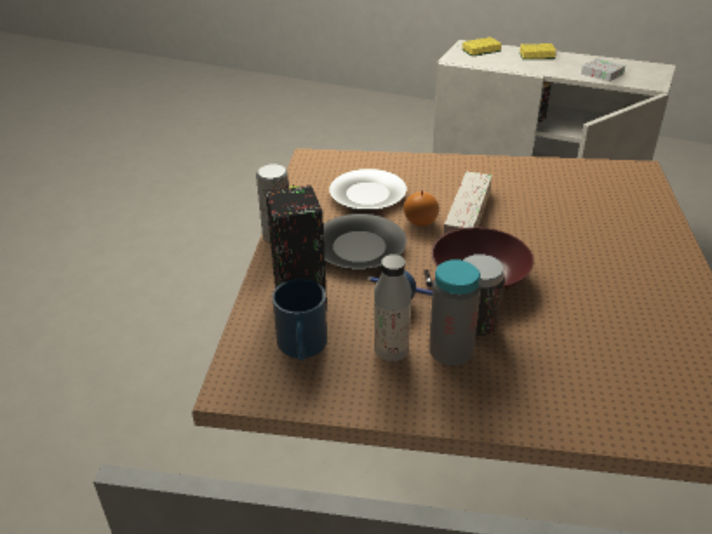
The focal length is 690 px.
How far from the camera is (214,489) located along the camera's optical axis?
0.65 meters

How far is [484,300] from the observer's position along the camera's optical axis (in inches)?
38.04

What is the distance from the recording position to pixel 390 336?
3.109 ft

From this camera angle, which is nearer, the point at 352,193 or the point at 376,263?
the point at 376,263

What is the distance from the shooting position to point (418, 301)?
3.526 ft

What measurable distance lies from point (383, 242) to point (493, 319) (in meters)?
0.27

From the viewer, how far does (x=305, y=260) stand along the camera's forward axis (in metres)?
0.99

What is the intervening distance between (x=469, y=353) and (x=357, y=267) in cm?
24.6

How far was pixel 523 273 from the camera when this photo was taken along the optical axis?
108.7cm

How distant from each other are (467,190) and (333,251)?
27.6cm

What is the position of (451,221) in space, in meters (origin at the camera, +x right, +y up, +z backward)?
(0.160, 0.077, -1.180)

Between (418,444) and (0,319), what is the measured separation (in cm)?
195.0

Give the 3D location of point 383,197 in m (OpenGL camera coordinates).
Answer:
(0.052, 0.131, -1.304)

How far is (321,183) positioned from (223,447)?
36.01 inches

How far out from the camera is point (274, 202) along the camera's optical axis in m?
0.96

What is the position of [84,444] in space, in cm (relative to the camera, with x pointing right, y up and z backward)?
(-75.9, -49.7, -192.0)

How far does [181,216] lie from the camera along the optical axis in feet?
9.28

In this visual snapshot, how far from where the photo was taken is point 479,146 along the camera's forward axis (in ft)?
7.44

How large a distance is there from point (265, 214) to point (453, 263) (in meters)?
0.38
